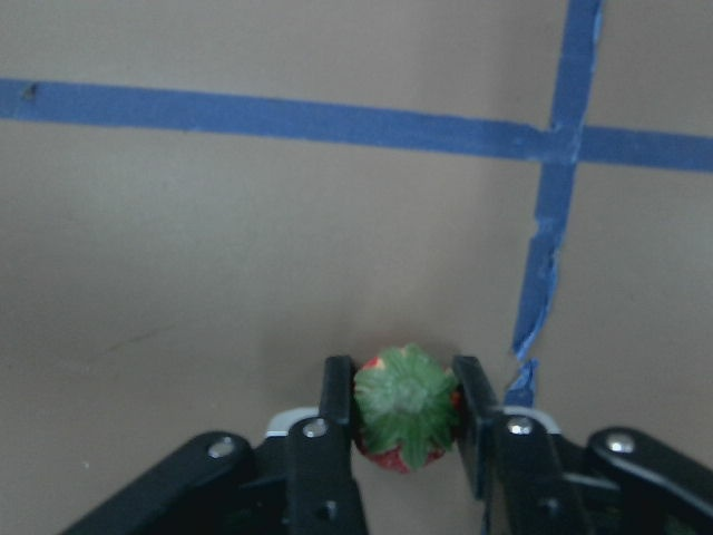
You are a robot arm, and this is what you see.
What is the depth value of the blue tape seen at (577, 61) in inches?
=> 5.4 in.
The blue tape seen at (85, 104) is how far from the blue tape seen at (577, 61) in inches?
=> 5.0 in.
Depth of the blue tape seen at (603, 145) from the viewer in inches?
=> 5.7 in.
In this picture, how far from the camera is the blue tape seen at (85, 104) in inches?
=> 5.2 in.
